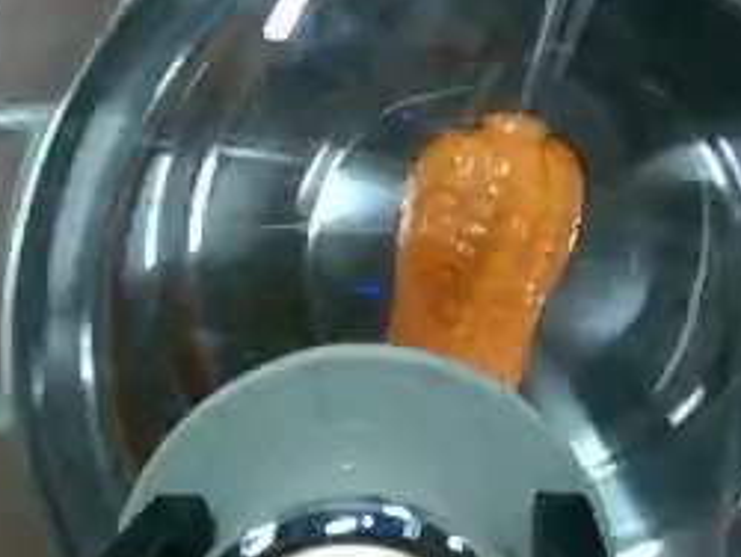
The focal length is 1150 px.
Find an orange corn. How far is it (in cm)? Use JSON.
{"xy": [496, 188], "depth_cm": 27.7}
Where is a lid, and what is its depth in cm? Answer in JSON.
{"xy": [280, 54], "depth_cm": 25.1}
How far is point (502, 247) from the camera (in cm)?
28.0
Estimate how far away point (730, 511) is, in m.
0.275
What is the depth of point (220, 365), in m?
0.273
